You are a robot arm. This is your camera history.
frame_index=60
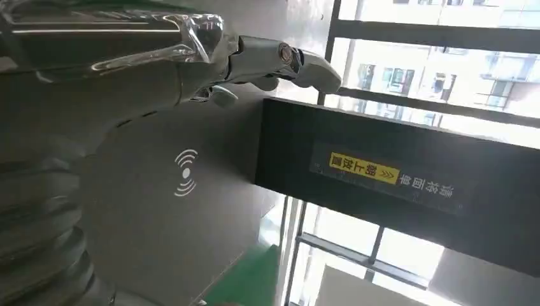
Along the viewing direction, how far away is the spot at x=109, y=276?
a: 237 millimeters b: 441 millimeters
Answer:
a
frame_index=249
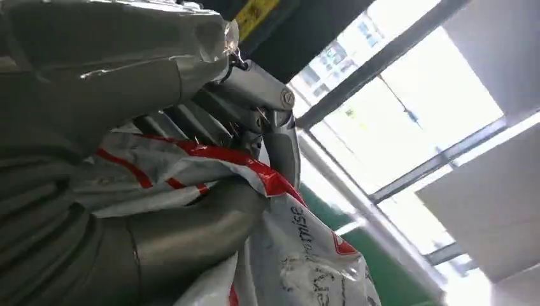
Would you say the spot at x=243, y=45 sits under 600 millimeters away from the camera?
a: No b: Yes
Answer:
b
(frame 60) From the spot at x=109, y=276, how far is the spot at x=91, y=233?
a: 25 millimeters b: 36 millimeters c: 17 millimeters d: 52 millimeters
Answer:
d
